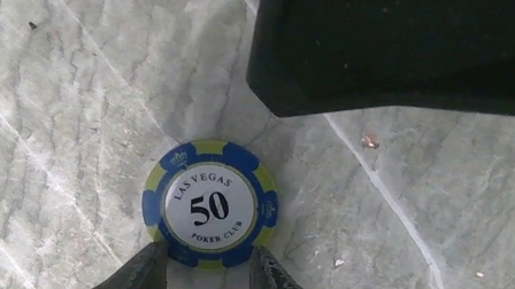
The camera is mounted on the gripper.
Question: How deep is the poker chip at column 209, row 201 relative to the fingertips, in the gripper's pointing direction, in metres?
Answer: 0.009

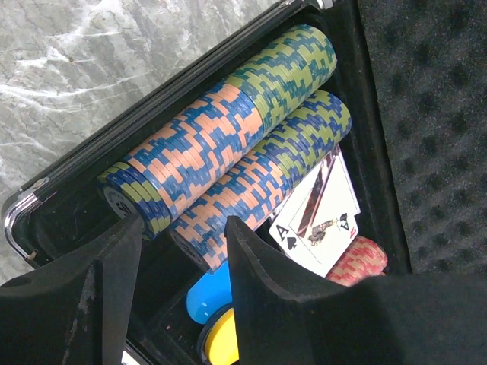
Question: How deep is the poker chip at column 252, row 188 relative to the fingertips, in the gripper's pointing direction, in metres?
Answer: 0.031

